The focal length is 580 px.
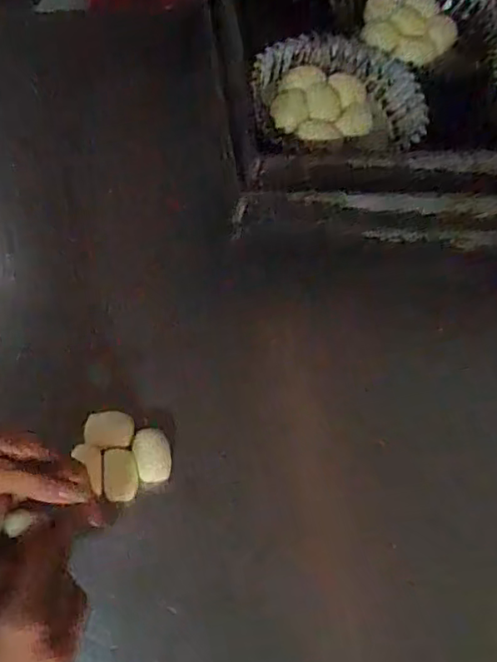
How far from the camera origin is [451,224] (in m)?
0.61

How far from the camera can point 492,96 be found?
0.60 meters

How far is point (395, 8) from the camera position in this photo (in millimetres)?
631

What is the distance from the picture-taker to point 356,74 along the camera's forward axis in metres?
0.59

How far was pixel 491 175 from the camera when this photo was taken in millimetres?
562

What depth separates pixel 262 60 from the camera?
22.04 inches

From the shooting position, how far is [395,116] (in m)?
0.58
